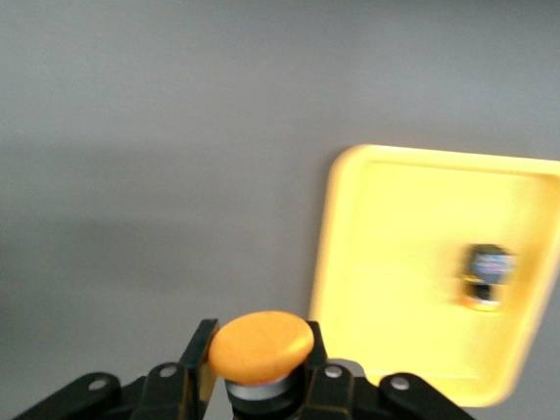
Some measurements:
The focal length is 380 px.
depth from camera for the yellow tray at x=401, y=253
The distance between the lens and the yellow tray at x=401, y=253 is 447 mm.
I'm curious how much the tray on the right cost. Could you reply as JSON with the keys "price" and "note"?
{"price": null, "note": "The price can't be told from the photo."}
depth of the orange-yellow cap at x=259, y=346
The distance from the camera to the orange-yellow cap at x=259, y=346 is 127 mm.
Does the surface at x=343, y=345 lie beyond 210 mm of the camera?
Yes
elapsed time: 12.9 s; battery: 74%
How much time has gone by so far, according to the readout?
12.9 s
The surface at x=169, y=217 is how far from the camera?
The surface at x=169, y=217 lies at roughly 428 mm from the camera.
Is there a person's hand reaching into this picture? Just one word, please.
No
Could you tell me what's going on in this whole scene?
A black gripper at the bottom of the view has a round orange cap on a silver and black base between its jaws. To the right, a yellow tray lies on a plain grey surface, with a small, blurry dark object with a yellowish part inside it. The picture is somewhat blurred.
